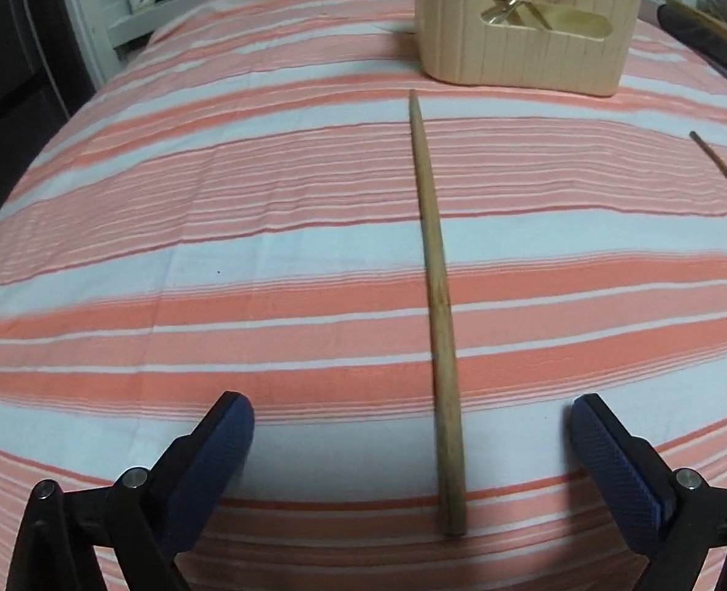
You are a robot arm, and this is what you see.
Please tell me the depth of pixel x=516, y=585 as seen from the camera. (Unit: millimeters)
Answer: 75 millimeters
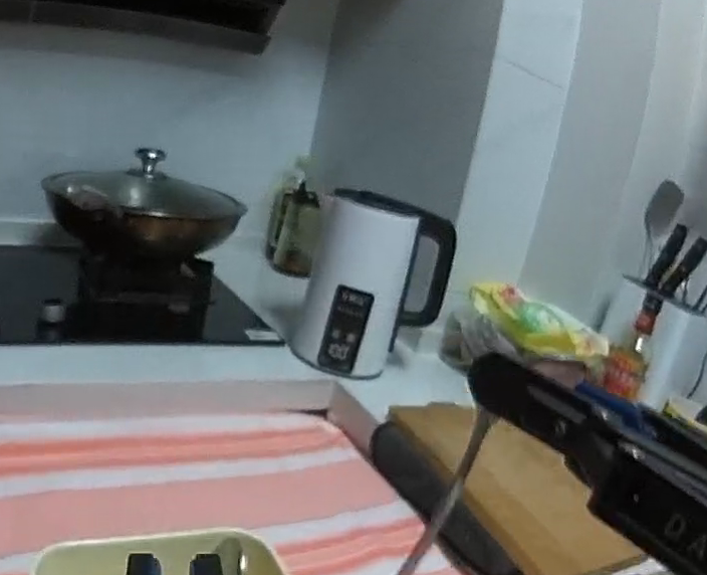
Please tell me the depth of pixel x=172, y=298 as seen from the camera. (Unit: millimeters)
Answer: 935 millimeters
